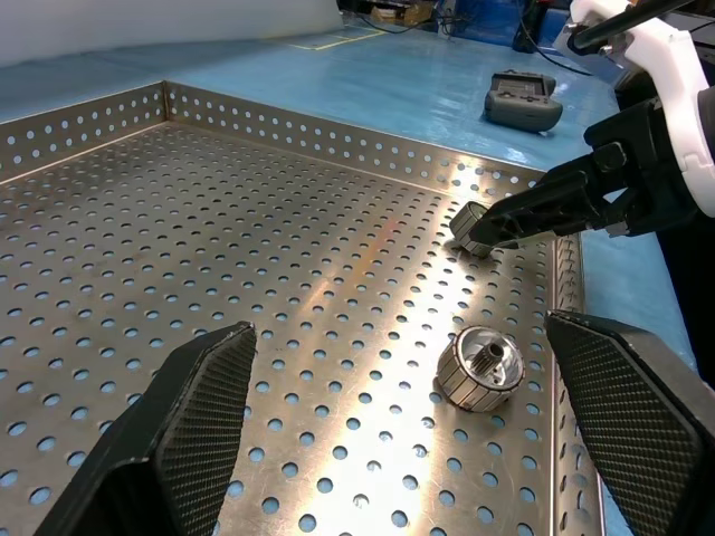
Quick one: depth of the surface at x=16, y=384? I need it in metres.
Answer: 0.181m.
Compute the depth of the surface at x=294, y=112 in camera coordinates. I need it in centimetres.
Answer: 39.7cm.
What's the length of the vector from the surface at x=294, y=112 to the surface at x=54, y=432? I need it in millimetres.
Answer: 316mm.
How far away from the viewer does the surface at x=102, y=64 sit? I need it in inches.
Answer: 23.5in.
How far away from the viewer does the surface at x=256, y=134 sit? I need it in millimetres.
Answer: 421mm.
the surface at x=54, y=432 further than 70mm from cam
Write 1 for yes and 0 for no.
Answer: 1
